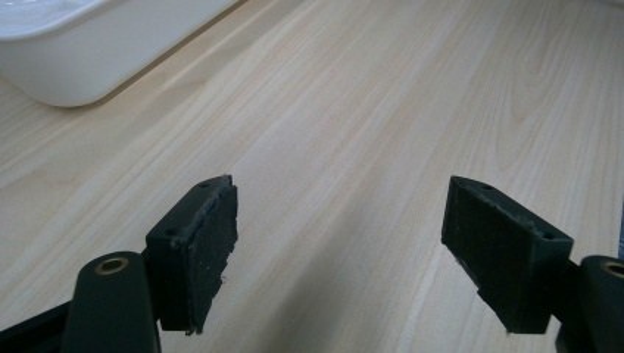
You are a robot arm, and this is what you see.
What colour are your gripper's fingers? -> Your gripper's fingers are black.
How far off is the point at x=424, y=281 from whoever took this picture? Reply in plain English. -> Around 5.8 in.
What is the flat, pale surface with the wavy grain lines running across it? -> It's a wood-grain surface, such as a tabletop.
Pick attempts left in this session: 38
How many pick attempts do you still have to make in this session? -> I have 38 pick attempts left in this session.
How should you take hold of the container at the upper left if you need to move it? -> Grip it gently by its rim and keep it level so that anything inside stays put.
